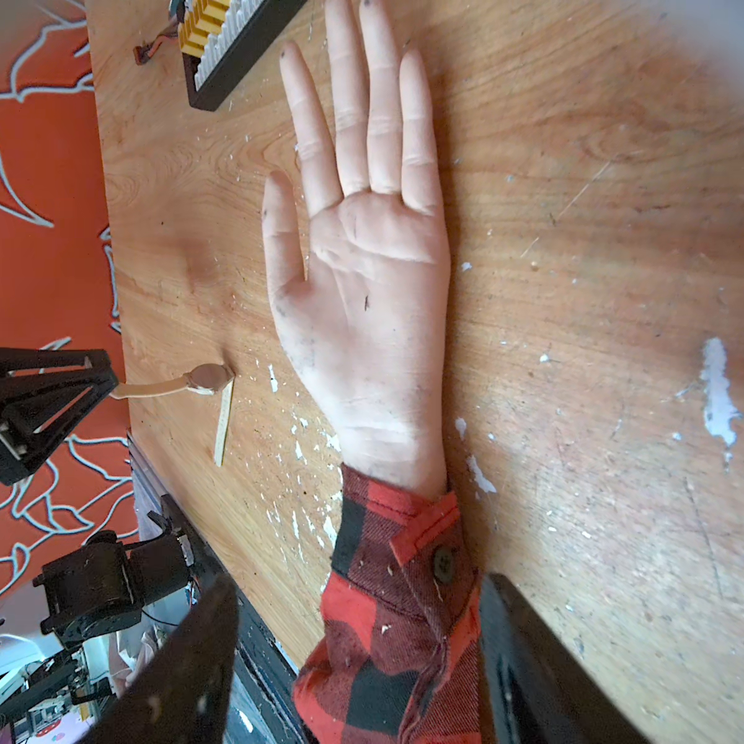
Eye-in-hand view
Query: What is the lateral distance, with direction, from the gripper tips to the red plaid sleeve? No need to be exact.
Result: 11mm to the right.
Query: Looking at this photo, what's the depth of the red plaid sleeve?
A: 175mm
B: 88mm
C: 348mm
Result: A
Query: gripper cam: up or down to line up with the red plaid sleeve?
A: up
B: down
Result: B
